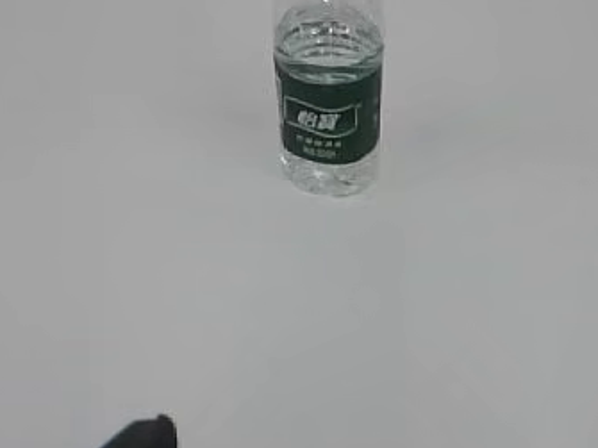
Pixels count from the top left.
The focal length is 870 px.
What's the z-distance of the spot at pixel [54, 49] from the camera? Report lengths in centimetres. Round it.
62
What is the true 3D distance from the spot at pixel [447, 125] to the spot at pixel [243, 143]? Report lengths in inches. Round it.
5
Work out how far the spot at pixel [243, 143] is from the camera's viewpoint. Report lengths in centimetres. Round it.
56
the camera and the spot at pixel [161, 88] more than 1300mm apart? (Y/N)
N
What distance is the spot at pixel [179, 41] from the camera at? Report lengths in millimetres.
634
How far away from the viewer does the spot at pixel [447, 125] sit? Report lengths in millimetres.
579
